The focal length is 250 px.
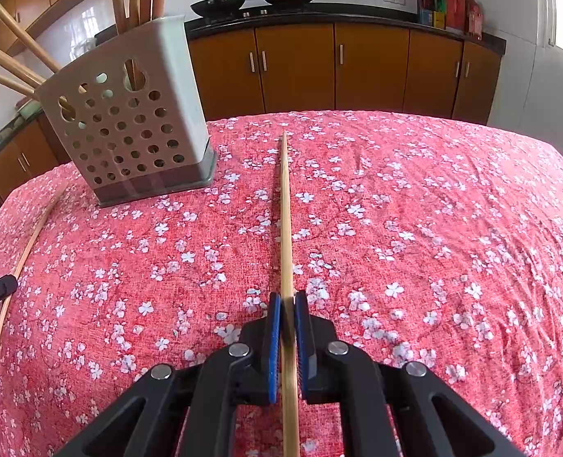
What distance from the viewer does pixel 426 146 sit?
0.237m

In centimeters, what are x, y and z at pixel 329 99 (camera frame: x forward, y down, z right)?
(125.5, -72.0, 26.1)

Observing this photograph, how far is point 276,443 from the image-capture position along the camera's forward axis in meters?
0.084

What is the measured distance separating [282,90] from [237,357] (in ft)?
4.518

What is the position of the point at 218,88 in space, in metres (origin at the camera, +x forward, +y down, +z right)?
(1.160, -0.743, -0.336)

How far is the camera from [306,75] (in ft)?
3.759

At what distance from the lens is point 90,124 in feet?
0.493

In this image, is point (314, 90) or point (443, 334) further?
point (314, 90)

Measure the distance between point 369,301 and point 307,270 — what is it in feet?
0.133

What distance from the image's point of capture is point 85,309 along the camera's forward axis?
0.450 ft

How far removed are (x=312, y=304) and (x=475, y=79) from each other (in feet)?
6.021

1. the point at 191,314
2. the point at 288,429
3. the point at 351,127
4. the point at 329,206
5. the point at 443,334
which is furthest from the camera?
the point at 351,127

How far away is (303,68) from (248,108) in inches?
14.60

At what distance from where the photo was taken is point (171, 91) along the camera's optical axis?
0.147 metres

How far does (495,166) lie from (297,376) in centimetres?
30.4

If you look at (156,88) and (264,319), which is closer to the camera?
(264,319)

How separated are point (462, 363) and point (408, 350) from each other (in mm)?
36

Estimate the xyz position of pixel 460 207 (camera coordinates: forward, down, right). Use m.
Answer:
(0.172, -0.019, 0.149)

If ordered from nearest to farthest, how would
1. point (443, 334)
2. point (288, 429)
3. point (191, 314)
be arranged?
point (288, 429) → point (443, 334) → point (191, 314)

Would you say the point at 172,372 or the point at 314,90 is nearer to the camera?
the point at 172,372

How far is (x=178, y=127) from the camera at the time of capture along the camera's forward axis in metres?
0.172

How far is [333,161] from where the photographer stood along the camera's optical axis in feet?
0.731

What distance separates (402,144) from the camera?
24.1cm
